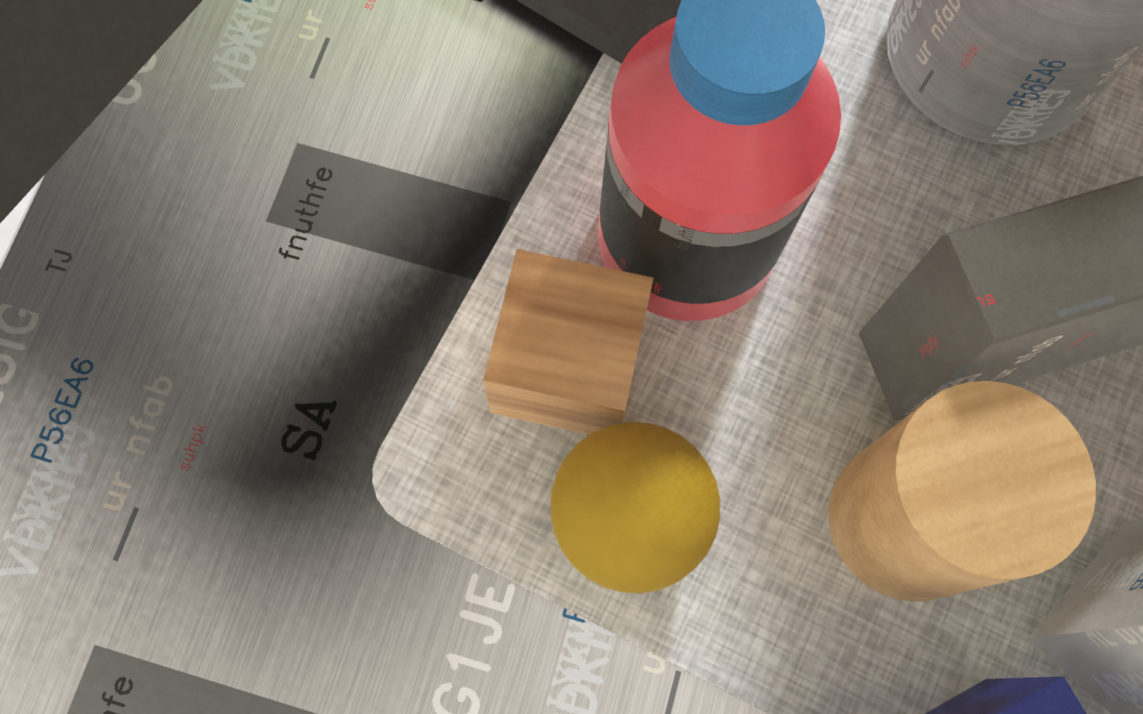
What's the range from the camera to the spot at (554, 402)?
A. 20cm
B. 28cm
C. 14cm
B. 28cm

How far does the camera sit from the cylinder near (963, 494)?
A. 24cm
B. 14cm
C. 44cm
A. 24cm

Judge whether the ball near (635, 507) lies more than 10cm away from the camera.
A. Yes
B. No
A. Yes

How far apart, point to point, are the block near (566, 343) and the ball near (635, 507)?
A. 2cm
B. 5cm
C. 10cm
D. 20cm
B. 5cm

